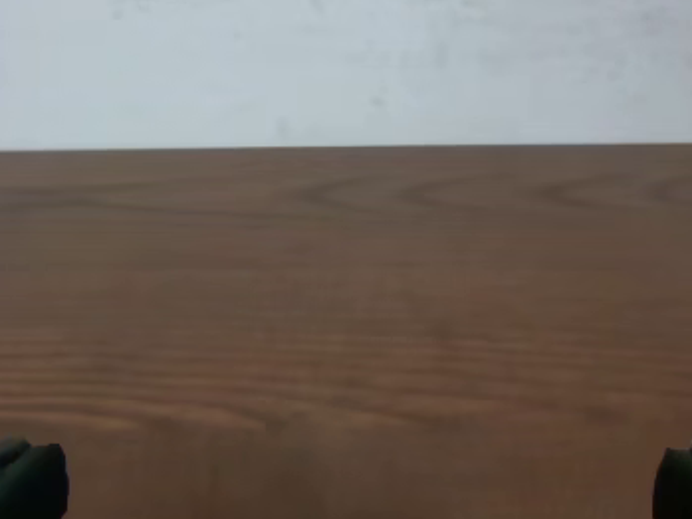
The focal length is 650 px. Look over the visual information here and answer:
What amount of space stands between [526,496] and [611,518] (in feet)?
0.119

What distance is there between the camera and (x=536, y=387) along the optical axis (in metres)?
0.339

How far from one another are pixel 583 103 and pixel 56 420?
1.646ft

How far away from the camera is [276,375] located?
0.352 meters

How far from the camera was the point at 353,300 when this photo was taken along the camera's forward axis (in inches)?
16.05

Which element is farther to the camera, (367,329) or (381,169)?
(381,169)

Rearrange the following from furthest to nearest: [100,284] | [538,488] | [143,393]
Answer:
[100,284], [143,393], [538,488]

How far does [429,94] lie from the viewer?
1.901 ft

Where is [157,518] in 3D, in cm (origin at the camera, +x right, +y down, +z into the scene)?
(-8.1, 11.1, 27.9)

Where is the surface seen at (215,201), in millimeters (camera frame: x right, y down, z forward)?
(-105, -47, 524)

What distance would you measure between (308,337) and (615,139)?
394 millimetres

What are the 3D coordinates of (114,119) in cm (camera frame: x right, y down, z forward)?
(-21.2, -12.8, 59.4)

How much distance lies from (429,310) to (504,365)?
63 millimetres

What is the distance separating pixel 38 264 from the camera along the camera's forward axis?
0.449 metres

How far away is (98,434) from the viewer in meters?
0.320

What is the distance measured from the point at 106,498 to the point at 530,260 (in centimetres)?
29.8

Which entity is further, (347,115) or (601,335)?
(347,115)

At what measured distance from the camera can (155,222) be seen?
49.7 cm

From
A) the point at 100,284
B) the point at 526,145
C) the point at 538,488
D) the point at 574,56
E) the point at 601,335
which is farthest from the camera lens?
the point at 526,145

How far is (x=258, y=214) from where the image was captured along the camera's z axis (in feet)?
1.650

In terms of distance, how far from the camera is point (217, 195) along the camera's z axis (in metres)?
0.534

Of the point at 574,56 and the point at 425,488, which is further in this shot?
the point at 574,56

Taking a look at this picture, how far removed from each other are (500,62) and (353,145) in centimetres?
15.2
